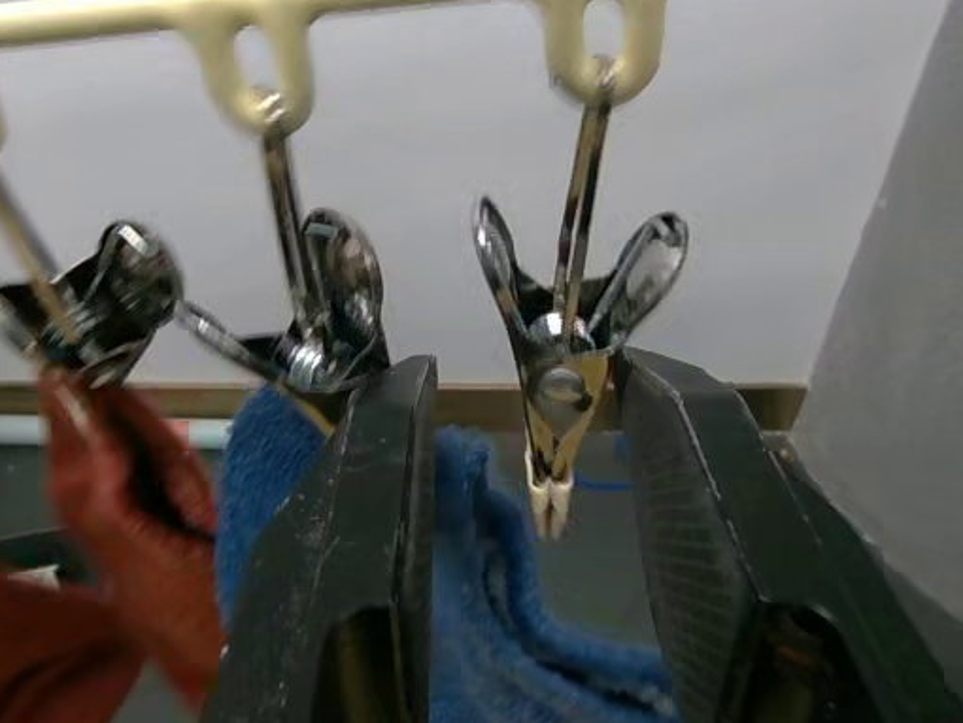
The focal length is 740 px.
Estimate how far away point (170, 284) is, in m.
0.149
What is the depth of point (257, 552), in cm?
6.5
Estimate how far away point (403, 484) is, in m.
0.071
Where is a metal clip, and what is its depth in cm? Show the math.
Pixel: (567, 329)
Endpoints: (500, 316), (675, 278)
Apparent size = √((675 - 500)² + (316 - 278)²) = 179 px
True size ≈ 2.6 cm
Depth = focal length × true size / apparent size = 740 × 2.6 / 179 = 10.7 cm
